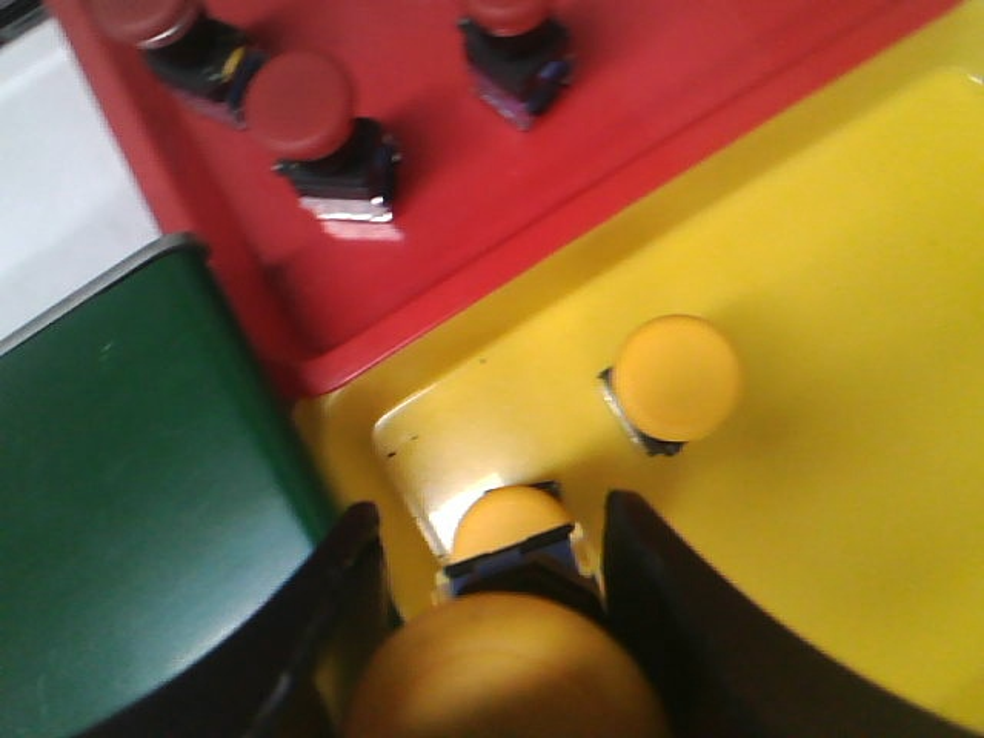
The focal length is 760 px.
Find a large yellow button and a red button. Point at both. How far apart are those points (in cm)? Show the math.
Large yellow button: at (494, 664), depth: about 8.0 cm
Red button: at (299, 99), depth: about 24.9 cm
Offset across the image: about 13.1 cm
Depth offset = 24.9 - 8.0 = 16.9 cm
Total distance = sqrt(offset across the image^2 + depth offset^2) = sqrt(13.1^2 + 16.9^2) = 21.4 cm
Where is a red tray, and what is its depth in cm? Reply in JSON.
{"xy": [678, 76], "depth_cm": 32.1}
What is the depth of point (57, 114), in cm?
34.6
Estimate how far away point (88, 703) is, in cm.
23.4
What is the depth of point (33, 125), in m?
0.35
